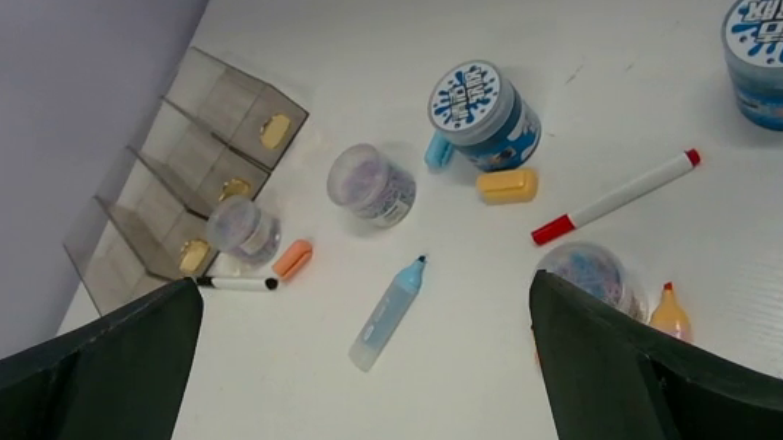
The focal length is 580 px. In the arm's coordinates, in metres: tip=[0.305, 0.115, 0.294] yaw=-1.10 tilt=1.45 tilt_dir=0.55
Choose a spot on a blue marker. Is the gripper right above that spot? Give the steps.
Blue marker: at (403, 290)
Going straight down, the gripper lands at: (638, 438)
Offset right in the picture ≈ -0.151 m
Offset up in the picture ≈ 0.126 m
Picture right, in the arm's axes = (cos(yaw), sin(yaw)) = (cos(-1.10), sin(-1.10)) = (0.454, -0.891)
Picture up, in the arm's axes = (-sin(yaw), cos(yaw)) = (0.891, 0.454)
Move = offset right × picture right + offset up × picture up = -0.151 × (0.454, -0.891) + 0.126 × (0.891, 0.454) = (0.044, 0.192) m
New position = tip + move = (0.305, 0.115) + (0.044, 0.192) = (0.349, 0.307) m
Length of the move = √(0.044² + 0.192²) = 0.197 m
Lined up (within 0.02 m)? 0.197 ≥ 0.02, so no
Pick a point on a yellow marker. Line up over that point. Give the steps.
Yellow marker: at (506, 185)
Going straight down, the gripper lands at: (638, 438)
Offset right in the picture ≈ -0.050 m
Offset up in the picture ≈ 0.185 m
Picture right, in the arm's axes = (cos(yaw), sin(yaw)) = (cos(-1.10), sin(-1.10)) = (0.454, -0.891)
Picture up, in the arm's axes = (-sin(yaw), cos(yaw)) = (0.891, 0.454)
Move = offset right × picture right + offset up × picture up = -0.050 × (0.454, -0.891) + 0.185 × (0.891, 0.454) = (0.142, 0.129) m
New position = tip + move = (0.305, 0.115) + (0.142, 0.129) = (0.447, 0.244) m
Length of the move = √(0.142² + 0.129²) = 0.192 m
Lined up before the move (within 0.02 m)? 0.192 ≥ 0.02, so no
